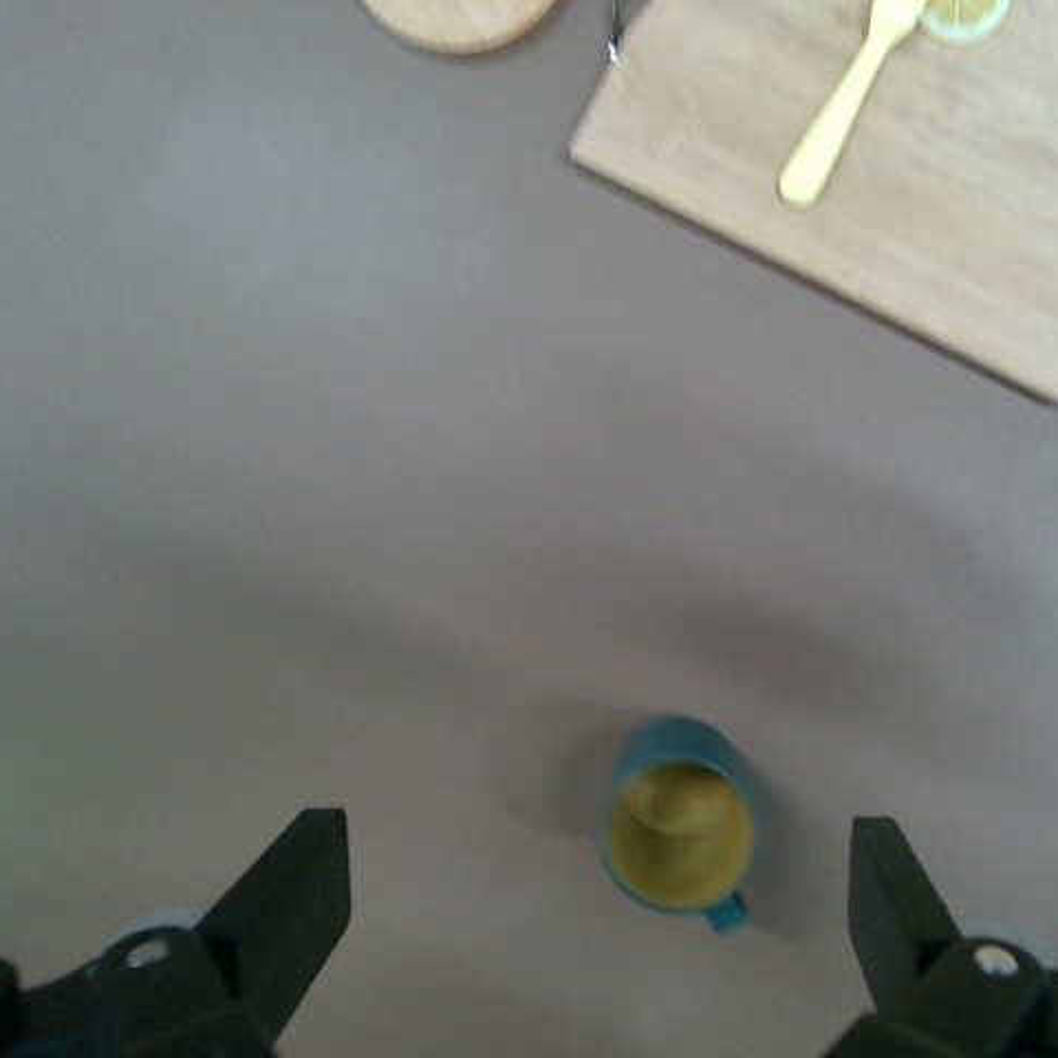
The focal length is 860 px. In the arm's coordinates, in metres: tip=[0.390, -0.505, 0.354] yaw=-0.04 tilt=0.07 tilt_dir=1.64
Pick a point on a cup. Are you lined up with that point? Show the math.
Cup: at (684, 816)
Spot straight below the gripper: (644, 628)
Offset right in the picture ≈ 0.022 m
Offset up in the picture ≈ -0.117 m
Picture right, in the arm's axes = (cos(yaw), sin(yaw)) = (cos(-0.04), sin(-0.04)) = (0.999, -0.040)
Picture up, in the arm's axes = (-sin(yaw), cos(yaw)) = (0.040, 0.999)
Move = offset right · picture right + offset up · picture up = 0.022 · (0.999, -0.040) + (-0.117) · (0.040, 0.999) = (0.017, -0.118) m
Goal = tip + move = (0.390, -0.505) + (0.017, -0.118) = (0.407, -0.623) m
Distance to move = √(0.017² + (-0.118)²) = 0.119 m
Lined up (within 0.02 m)? 0.119 ≥ 0.02, so no
